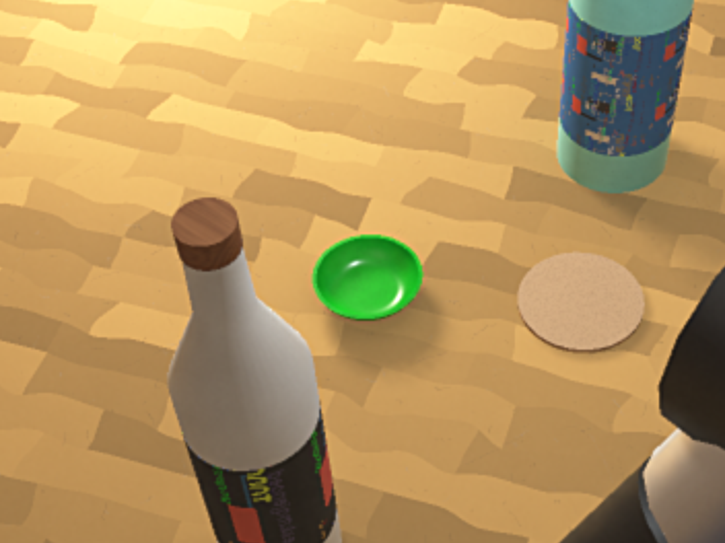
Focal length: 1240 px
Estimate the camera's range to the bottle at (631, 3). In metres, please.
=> about 0.832 metres
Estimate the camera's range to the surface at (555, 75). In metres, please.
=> about 1.064 metres
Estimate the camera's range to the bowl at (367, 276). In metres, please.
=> about 0.925 metres
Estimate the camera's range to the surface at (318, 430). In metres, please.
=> about 0.674 metres
